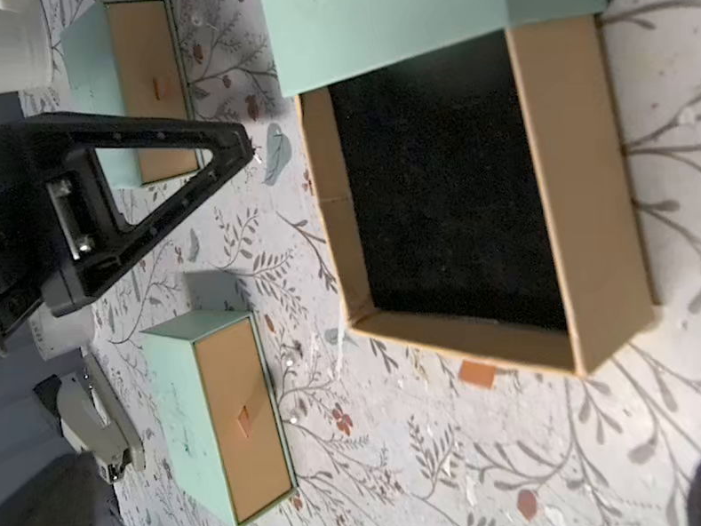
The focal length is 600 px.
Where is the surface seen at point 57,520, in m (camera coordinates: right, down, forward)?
(-0.041, 0.033, 0.096)

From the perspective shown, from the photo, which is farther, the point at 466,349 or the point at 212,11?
the point at 212,11

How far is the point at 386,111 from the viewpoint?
0.168m

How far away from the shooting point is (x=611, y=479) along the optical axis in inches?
6.75

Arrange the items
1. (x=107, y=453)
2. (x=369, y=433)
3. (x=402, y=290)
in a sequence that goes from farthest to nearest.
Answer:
(x=107, y=453), (x=369, y=433), (x=402, y=290)

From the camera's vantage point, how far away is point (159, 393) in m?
0.385

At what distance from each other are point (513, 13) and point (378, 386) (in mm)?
172

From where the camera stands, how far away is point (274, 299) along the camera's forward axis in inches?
12.19

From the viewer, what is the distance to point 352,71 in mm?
153

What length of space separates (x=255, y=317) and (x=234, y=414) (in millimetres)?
45

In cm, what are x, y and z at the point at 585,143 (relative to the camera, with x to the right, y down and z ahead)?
(5.2, -2.5, 12.5)

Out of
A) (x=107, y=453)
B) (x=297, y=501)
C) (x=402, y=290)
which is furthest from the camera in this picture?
(x=107, y=453)

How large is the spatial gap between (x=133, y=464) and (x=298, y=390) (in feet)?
1.284

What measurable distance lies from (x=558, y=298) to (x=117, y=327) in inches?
20.18

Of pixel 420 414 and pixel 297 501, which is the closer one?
pixel 420 414

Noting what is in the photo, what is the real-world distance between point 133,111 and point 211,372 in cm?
13.0

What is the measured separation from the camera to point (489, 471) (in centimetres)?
21.3

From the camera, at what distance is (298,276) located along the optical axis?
282 mm

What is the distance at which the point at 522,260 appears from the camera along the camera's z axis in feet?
0.487

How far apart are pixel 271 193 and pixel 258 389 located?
0.348 ft

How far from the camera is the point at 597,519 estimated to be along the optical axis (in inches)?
7.11

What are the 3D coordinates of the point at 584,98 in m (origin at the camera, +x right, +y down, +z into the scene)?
(0.052, -0.034, 0.125)

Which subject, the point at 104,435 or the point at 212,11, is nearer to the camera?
the point at 212,11
